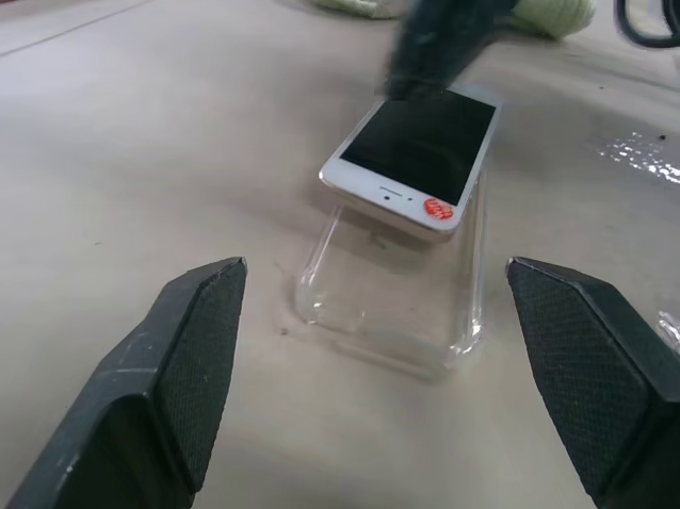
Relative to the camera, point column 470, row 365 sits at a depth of 126 mm.
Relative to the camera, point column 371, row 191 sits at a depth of 154 mm.
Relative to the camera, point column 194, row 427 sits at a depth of 67 mm.
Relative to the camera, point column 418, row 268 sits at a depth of 152 mm.
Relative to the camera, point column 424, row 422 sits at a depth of 112 mm.
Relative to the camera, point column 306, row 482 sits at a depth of 96 mm.
